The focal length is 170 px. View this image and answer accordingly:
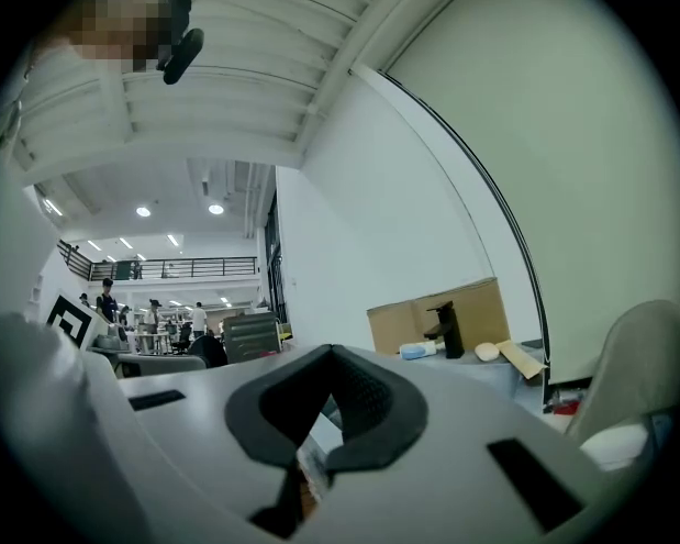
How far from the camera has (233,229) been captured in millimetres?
5504

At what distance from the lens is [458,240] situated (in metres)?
0.490

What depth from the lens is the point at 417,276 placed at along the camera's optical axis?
2.095 ft

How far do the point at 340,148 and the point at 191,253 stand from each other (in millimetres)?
6423

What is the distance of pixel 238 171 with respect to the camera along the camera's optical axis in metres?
3.918

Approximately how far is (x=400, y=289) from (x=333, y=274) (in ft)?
1.974

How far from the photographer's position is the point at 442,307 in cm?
42.5

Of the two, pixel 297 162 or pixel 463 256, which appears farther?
pixel 297 162

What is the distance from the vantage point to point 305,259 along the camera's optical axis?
1696 mm

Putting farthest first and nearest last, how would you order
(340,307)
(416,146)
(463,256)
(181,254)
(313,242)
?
(181,254) > (313,242) > (340,307) > (416,146) > (463,256)

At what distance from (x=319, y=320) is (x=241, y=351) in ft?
2.467

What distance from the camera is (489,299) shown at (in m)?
0.382

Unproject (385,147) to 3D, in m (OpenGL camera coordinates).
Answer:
(0.235, 0.638, -0.721)

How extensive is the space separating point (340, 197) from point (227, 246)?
5.988 m

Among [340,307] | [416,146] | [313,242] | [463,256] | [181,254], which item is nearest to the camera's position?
[463,256]

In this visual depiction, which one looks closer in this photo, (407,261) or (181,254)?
(407,261)

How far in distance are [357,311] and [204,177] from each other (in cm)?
538.7

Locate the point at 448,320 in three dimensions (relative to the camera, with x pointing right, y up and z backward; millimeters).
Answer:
(318, -142, -429)

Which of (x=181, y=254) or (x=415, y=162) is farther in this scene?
(x=181, y=254)

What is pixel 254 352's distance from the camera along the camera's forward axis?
1.300 metres

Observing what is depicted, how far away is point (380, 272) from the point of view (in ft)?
2.688

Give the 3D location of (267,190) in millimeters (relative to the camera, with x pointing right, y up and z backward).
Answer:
(-2194, 2466, -4480)

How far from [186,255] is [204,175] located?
297.7cm
